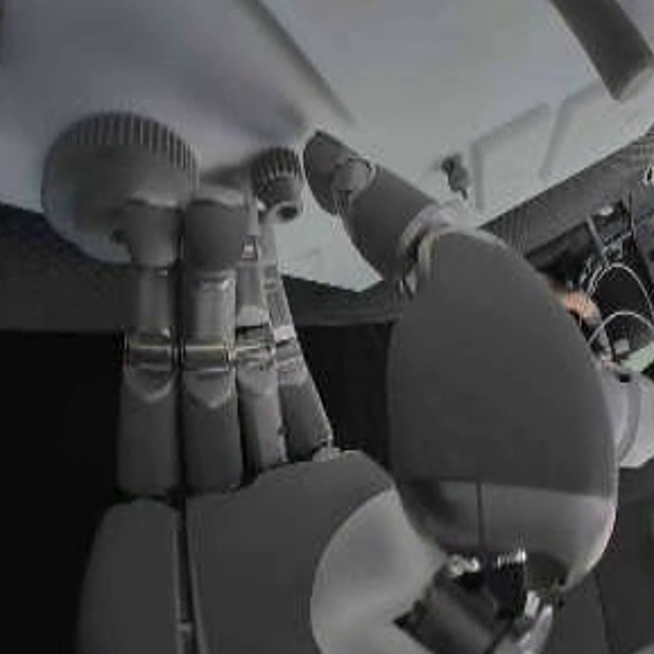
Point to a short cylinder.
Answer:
(600,19)

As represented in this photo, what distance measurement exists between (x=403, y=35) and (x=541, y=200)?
0.33 metres

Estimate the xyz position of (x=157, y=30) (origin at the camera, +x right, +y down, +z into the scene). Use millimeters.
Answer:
(-46, -61, 57)

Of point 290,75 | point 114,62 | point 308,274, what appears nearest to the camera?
point 114,62

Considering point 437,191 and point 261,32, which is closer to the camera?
point 261,32

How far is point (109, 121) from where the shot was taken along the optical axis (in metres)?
0.07

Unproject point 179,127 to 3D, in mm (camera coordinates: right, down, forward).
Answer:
(-52, -54, 89)

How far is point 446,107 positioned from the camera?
0.11 m

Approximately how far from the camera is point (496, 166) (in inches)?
6.66

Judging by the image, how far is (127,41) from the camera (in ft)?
0.18

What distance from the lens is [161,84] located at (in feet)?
0.24

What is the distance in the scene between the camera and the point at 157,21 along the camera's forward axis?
0.06 m

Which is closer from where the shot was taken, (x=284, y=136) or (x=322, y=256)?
(x=284, y=136)

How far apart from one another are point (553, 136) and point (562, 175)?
0.377ft

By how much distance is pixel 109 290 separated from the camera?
17.3 cm

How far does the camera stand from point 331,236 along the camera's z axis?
0.21m

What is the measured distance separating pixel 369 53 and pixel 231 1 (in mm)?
41

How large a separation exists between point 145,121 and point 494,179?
0.21 meters
